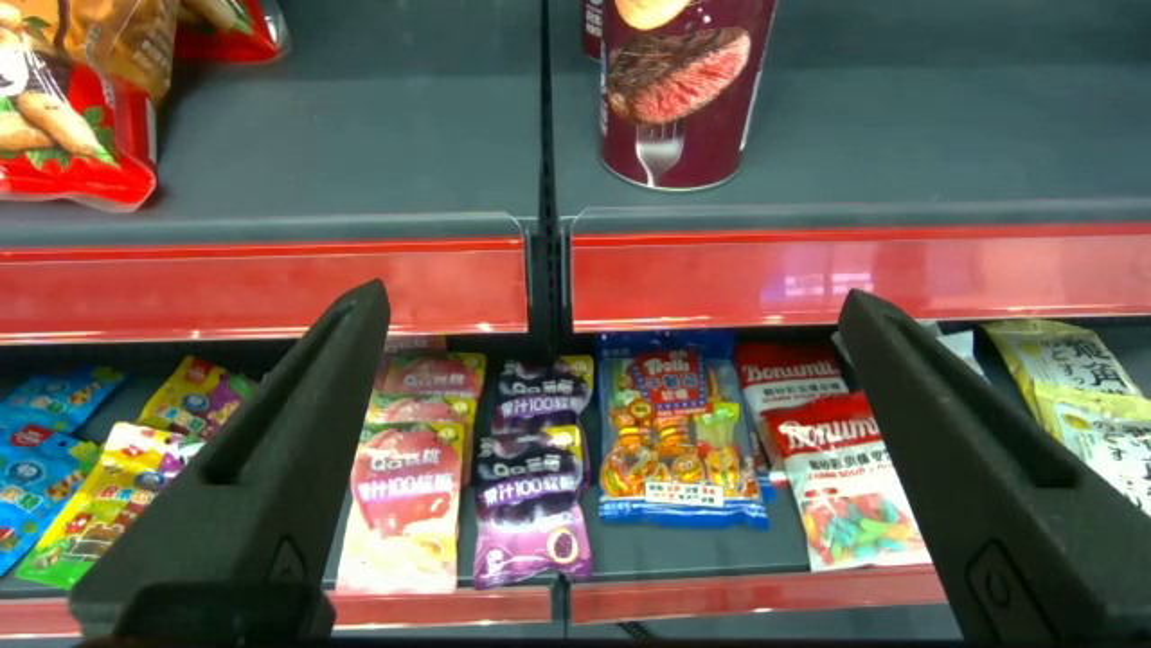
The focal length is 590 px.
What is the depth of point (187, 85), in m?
0.32
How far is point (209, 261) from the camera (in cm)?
22.6
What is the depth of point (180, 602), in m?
0.06
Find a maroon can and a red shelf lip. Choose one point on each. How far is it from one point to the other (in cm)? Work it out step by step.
Maroon can: at (686, 45), depth ≈ 20.3 cm
Red shelf lip: at (657, 279), depth ≈ 23.0 cm
Difference across the image ≈ 7.9 cm
Depth difference = 23.0 - 20.3 = 2.7 cm
Distance = sqrt(difference across the image^2 + depth difference^2) = sqrt(7.9^2 + 2.7^2) = 8.3 cm
